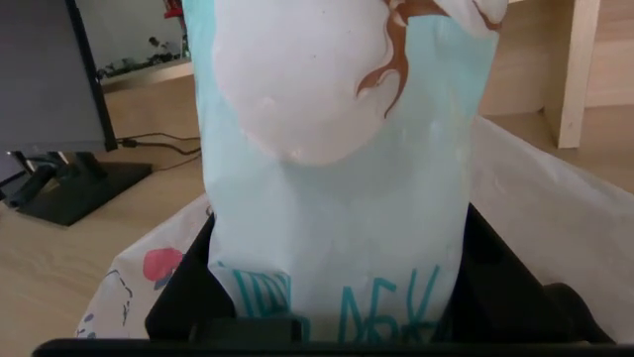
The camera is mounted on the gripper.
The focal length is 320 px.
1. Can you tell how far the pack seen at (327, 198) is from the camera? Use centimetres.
That's 6.3 cm.
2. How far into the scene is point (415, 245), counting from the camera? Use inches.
Its depth is about 2.7 in.
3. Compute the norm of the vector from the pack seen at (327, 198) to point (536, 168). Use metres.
Somewhere around 0.161 m.
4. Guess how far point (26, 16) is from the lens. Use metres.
Close to 0.428 m.
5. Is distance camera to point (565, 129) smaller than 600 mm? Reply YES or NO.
YES
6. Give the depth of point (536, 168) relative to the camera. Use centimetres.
Maybe 17.4 cm.
